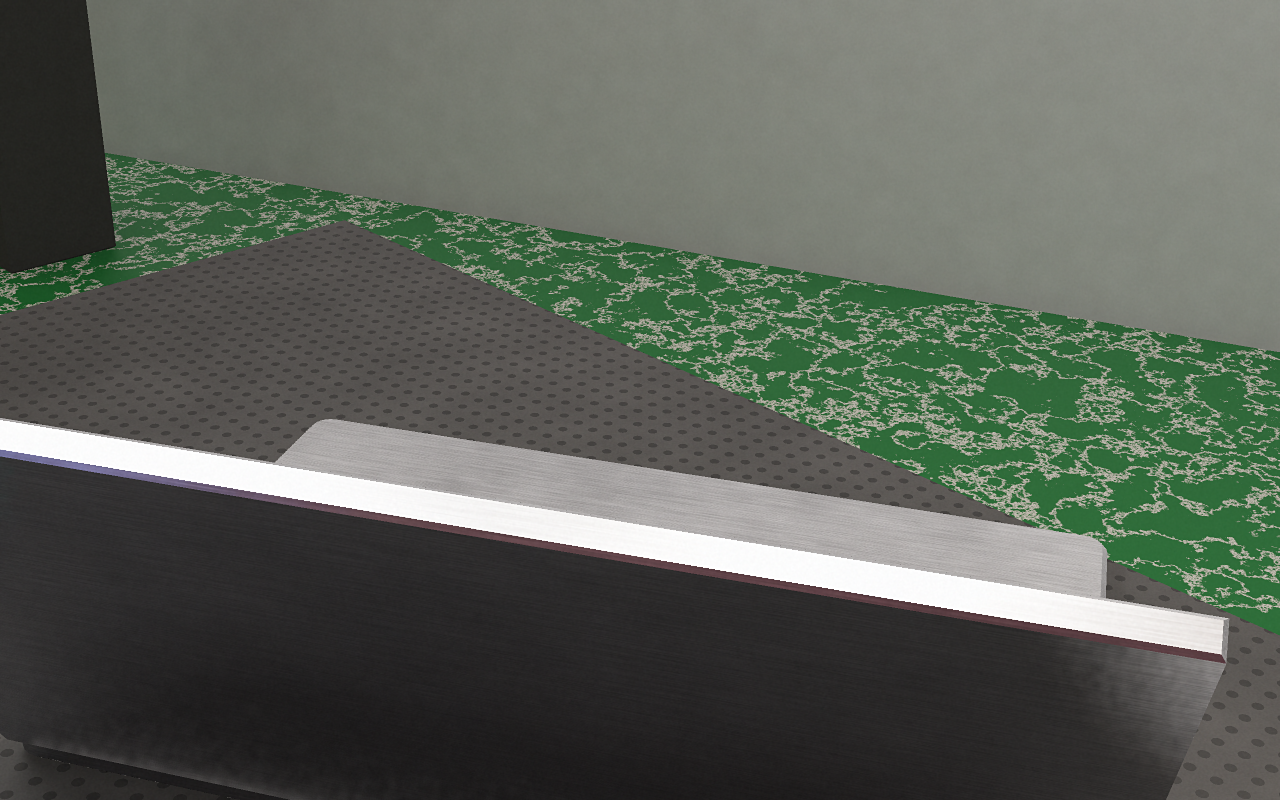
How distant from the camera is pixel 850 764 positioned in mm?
340

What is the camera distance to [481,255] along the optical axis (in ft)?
9.845

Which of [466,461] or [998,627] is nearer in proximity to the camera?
[998,627]

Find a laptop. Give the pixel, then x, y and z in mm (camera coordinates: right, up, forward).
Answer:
[561,632], at (-15, -45, 318)

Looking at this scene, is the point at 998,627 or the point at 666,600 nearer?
the point at 998,627

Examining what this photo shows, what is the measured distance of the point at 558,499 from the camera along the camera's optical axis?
62.3cm

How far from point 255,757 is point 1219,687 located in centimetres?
31.3

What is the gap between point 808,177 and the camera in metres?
2.896

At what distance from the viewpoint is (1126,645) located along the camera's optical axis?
0.265 meters

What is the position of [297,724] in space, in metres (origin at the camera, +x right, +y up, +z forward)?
(-0.085, -0.081, 0.410)

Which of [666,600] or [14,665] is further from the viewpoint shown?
[14,665]

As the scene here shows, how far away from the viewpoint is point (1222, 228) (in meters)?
2.663

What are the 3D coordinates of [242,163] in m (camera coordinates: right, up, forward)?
(-0.806, 0.479, 3.346)

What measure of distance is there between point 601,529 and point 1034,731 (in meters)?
0.089

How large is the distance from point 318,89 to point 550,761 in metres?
2.964

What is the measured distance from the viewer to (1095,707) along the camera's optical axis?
0.943 ft

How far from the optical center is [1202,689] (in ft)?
0.890

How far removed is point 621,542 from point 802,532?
0.328 m
